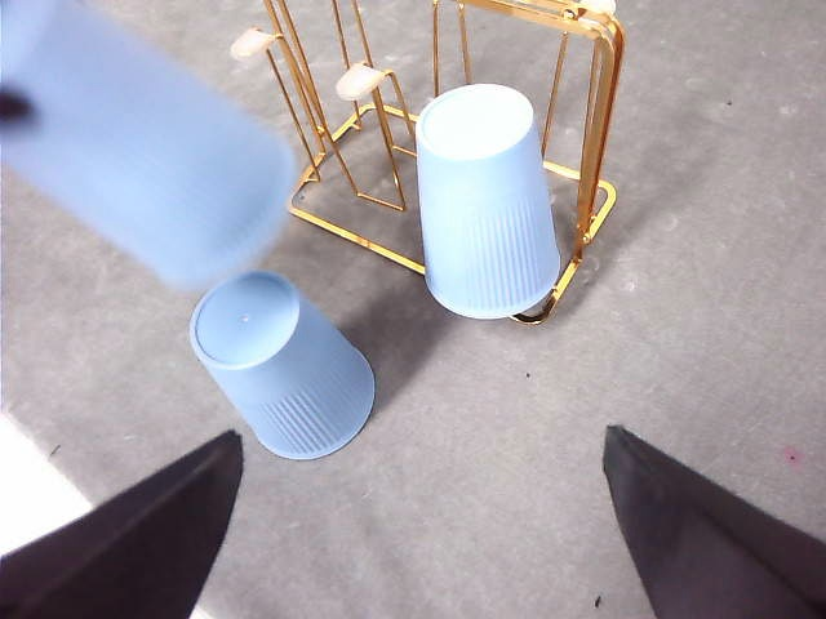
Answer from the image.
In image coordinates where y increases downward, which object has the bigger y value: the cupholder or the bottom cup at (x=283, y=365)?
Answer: the bottom cup
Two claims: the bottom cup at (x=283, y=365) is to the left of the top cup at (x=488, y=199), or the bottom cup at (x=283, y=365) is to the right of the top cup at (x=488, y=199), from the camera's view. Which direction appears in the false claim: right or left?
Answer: right
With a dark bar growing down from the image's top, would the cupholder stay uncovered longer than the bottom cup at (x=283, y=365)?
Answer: no
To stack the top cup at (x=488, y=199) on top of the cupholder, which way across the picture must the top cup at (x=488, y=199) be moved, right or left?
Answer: left
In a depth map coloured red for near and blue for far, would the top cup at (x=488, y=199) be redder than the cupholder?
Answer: yes
